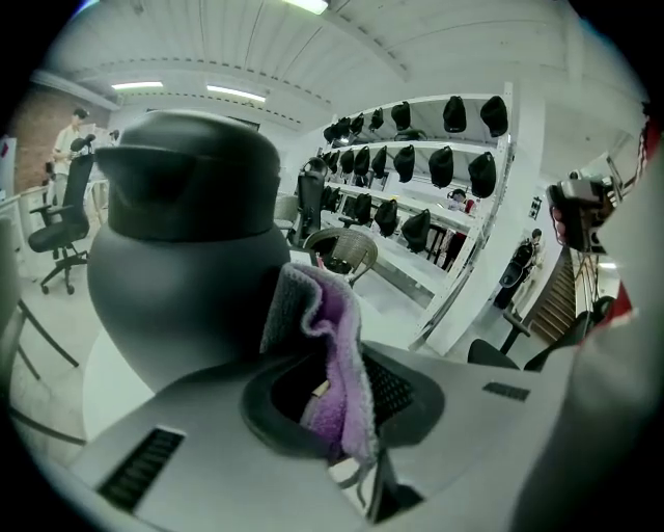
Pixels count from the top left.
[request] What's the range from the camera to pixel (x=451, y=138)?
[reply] 108.7 cm.
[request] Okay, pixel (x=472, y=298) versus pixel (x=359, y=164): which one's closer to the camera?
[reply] Pixel (x=472, y=298).
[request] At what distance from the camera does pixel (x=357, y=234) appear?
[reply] 122.2 cm.
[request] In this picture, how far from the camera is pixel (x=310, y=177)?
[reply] 119.5 cm.
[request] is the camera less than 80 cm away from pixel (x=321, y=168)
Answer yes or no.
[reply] No.
